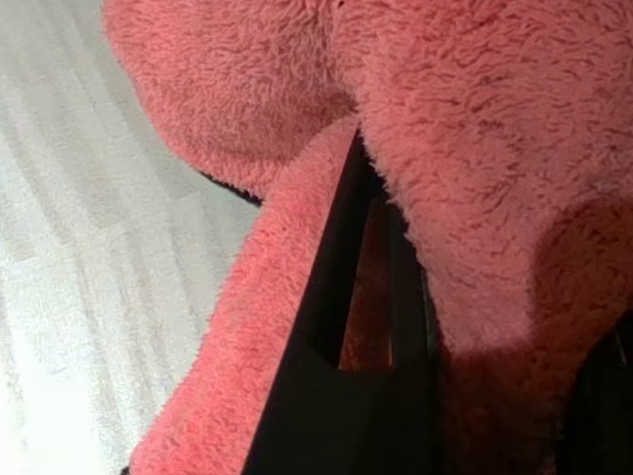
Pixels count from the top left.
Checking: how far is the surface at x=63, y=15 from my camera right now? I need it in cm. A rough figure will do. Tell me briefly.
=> The range from the camera to the surface at x=63, y=15 is 25 centimetres.
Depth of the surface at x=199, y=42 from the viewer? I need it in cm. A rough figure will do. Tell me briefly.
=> In this image, the depth of the surface at x=199, y=42 is roughly 14 centimetres.
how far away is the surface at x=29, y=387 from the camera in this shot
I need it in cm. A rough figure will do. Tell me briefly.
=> Relative to the camera, the surface at x=29, y=387 sits at a depth of 21 centimetres.
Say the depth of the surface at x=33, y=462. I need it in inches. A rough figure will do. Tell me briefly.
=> The camera is separated from the surface at x=33, y=462 by 8 inches.
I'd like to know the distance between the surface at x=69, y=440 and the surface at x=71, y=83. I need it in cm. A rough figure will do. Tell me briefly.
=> The surface at x=69, y=440 and the surface at x=71, y=83 are 10 centimetres apart.
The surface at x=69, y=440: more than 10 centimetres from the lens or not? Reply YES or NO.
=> YES.
